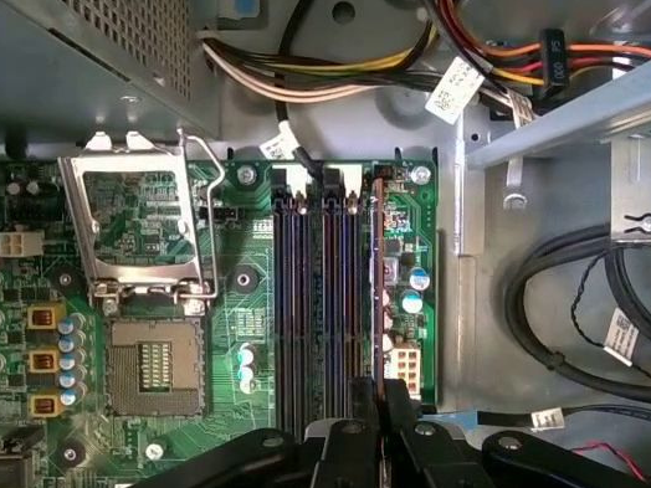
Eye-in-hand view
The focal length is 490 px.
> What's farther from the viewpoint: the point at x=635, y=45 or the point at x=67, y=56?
The point at x=635, y=45
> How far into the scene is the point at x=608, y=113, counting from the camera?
About 9.3 cm
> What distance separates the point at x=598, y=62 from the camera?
About 18.2 cm
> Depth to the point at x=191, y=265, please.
About 19.9 cm
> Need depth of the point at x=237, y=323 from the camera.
About 20.7 cm
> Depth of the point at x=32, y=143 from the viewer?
About 21.2 cm
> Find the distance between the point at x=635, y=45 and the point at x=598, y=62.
About 1.8 cm
